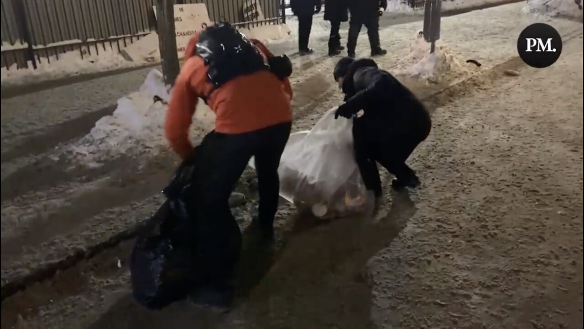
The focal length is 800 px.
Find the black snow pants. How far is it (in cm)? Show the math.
Position in the image: (222, 187)
Endpoints: (203, 280), (258, 129)
Apparent size = √((258 - 203)² + (280 - 129)²) = 161 px
Real size ≈ 91.9 cm
Depth = focal length · real size / apparent size = 800 · 91.9 / 161 = 456.6 cm
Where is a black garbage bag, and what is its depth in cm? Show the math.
Position in the image: (167, 249)
Endpoints: (153, 308), (189, 160)
Apparent size = √((189 - 153)² + (308 - 160)²) = 152 px
Real size ≈ 86.5 cm
Depth = focal length · real size / apparent size = 800 · 86.5 / 152 = 455.3 cm
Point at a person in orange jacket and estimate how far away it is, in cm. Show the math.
Position in the image: (234, 135)
Endpoints: (225, 287), (234, 29)
Apparent size = √((234 - 225)² + (287 - 29)²) = 258 px
Real size ≈ 144.3 cm
Depth = focal length · real size / apparent size = 800 · 144.3 / 258 = 447.4 cm
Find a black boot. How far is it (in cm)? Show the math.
Position in the image: (212, 295)
Endpoints: (189, 296), (233, 295)
Apparent size = √((233 - 189)² + (296 - 295)²) = 44 px
Real size ≈ 25.6 cm
Depth = focal length · real size / apparent size = 800 · 25.6 / 44 = 465.5 cm
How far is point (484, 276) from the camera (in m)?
4.755
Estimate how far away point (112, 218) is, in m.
5.221
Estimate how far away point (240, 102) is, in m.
4.408
